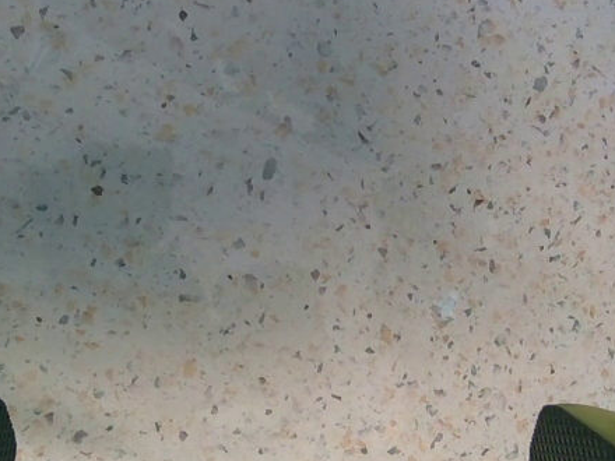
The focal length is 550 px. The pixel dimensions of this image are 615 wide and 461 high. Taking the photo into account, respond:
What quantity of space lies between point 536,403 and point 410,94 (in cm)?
10.0

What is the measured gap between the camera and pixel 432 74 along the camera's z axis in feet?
0.490

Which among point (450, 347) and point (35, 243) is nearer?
point (35, 243)

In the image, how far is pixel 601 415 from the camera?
8.6 centimetres

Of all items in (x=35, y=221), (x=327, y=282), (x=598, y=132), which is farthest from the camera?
(x=598, y=132)

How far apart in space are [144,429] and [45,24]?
0.316 ft

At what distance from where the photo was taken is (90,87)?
119 millimetres

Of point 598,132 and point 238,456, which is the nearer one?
point 238,456

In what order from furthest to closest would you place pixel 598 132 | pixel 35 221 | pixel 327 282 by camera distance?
pixel 598 132 → pixel 327 282 → pixel 35 221

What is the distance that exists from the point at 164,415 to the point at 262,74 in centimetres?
8.6

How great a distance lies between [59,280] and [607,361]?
0.536 ft

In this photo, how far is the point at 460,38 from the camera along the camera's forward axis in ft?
0.498

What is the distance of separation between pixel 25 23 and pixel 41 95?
0.016 metres

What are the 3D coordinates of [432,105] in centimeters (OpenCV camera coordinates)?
(3.4, -3.4, 15.0)

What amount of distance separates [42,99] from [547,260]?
14.4 centimetres

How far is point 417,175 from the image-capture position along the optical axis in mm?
150

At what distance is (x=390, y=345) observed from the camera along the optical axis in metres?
0.150

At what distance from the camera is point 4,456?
0.291 ft

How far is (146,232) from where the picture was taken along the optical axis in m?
0.125

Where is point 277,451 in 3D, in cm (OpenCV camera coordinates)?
(-0.8, 5.7, 14.0)

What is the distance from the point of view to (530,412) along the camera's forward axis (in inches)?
6.61

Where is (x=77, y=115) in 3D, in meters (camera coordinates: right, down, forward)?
(-0.052, -0.026, 0.119)
